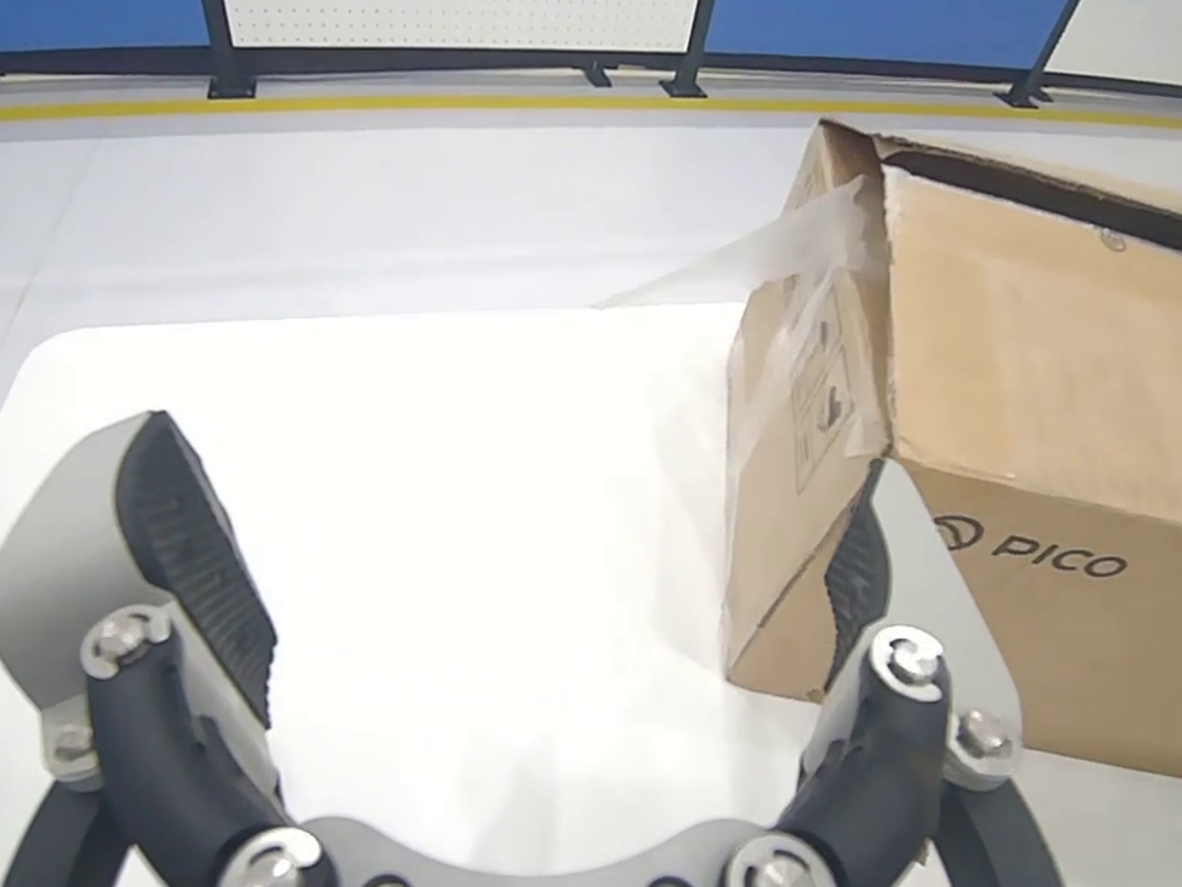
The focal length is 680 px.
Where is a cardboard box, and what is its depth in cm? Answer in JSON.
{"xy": [1157, 416], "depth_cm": 20.1}
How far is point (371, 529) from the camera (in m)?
0.354
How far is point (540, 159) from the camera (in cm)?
192.3
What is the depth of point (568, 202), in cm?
179.0
